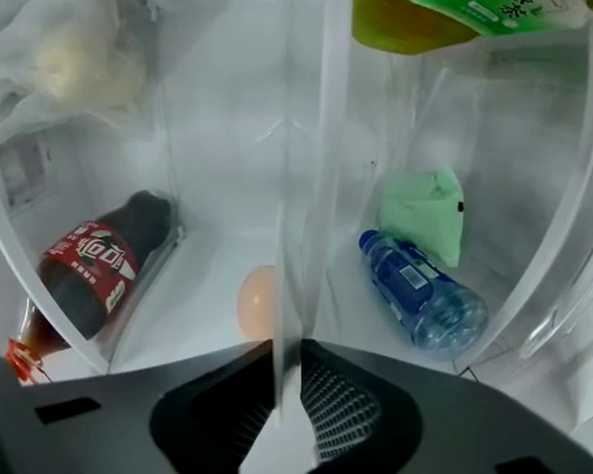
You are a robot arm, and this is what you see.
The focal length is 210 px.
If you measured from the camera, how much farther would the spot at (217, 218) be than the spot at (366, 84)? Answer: 10.1 cm
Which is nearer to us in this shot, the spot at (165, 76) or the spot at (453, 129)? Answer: The spot at (165, 76)
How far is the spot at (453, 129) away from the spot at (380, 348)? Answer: 36.4 cm
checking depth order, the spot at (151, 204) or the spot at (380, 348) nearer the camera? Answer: The spot at (380, 348)
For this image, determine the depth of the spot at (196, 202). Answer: 35.0 cm
